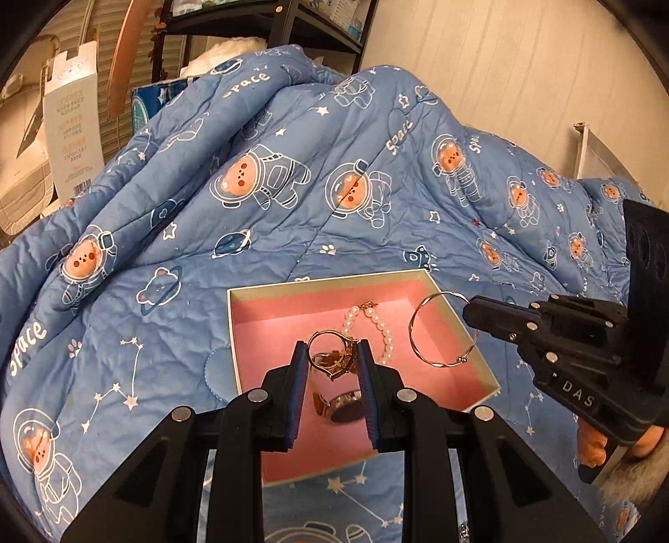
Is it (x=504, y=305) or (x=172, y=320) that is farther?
(x=172, y=320)

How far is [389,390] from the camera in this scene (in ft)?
0.274

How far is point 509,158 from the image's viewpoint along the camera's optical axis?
0.408m

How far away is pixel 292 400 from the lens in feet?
0.265

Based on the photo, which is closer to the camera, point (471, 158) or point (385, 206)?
point (385, 206)

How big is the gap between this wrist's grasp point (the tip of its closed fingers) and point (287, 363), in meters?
0.099

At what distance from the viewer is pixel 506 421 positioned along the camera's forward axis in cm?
20.3

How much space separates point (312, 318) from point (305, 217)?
0.440 ft

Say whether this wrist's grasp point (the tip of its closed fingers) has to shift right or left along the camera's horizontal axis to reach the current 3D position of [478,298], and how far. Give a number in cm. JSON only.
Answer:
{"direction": "right", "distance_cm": 9.4}

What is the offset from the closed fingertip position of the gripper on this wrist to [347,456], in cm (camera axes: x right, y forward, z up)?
(1.1, 3.4, -10.1)

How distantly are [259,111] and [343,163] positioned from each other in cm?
14.9

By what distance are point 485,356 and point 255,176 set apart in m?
0.337

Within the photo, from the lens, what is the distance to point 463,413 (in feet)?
0.232

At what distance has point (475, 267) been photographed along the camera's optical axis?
0.379m

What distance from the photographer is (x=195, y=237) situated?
260mm

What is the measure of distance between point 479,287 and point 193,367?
14.68 inches

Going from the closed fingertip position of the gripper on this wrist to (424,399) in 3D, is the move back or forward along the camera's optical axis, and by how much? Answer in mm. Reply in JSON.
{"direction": "back", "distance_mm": 56}

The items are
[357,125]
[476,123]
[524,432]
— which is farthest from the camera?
[476,123]

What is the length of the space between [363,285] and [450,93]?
48.30 inches

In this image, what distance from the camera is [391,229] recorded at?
1.198 ft

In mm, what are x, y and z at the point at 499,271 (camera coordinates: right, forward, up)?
(296, 393, 17)

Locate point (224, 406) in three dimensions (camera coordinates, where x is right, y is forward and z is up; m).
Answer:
(-0.087, 0.173, -0.099)

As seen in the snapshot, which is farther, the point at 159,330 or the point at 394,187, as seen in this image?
the point at 394,187

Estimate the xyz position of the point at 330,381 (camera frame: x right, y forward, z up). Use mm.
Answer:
(-3, 208, -86)

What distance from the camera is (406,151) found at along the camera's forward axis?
0.342 meters

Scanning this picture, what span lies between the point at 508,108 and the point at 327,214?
48.80 inches

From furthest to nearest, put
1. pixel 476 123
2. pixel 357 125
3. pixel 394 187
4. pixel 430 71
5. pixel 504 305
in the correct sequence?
1. pixel 476 123
2. pixel 430 71
3. pixel 394 187
4. pixel 357 125
5. pixel 504 305
